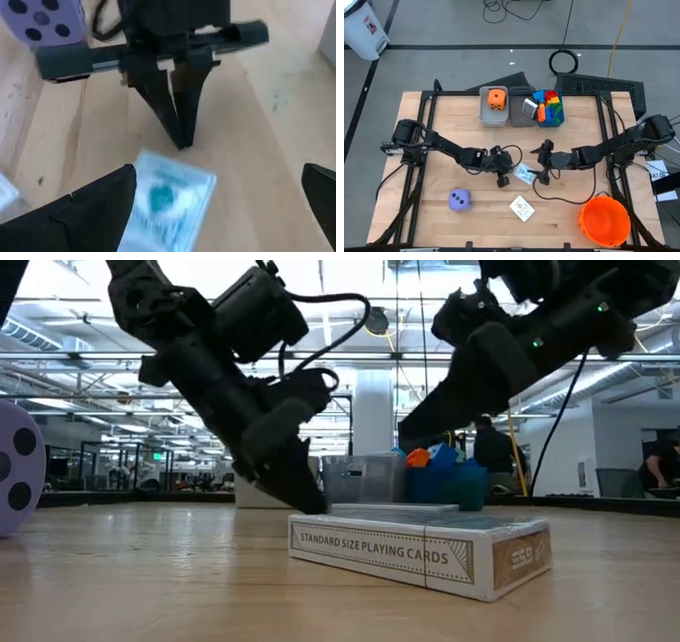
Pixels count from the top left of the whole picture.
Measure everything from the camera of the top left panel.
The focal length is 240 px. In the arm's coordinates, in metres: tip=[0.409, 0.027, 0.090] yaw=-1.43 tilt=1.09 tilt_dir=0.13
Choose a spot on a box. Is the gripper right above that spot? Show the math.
Box: pixel (166, 197)
Where the gripper would land: (208, 237)
Offset right in the picture: about -0.033 m
Offset up in the picture: about 0.029 m
Picture right, in the arm's axes = (cos(yaw), sin(yaw)) = (cos(-1.43), sin(-1.43)) = (0.140, -0.990)
Picture up, in the arm's axes = (-sin(yaw), cos(yaw)) = (0.990, 0.140)
Move = offset right * picture right + offset up * picture up = -0.033 * (0.140, -0.990) + 0.029 * (0.990, 0.140) = (0.024, 0.037) m
Goal = tip + move = (0.409, 0.027) + (0.024, 0.037) = (0.433, 0.064) m
Distance to move = sqrt(0.024^2 + 0.037^2) = 0.044 m
Lined up (within 0.02 m)? 0.044 >= 0.02, so no
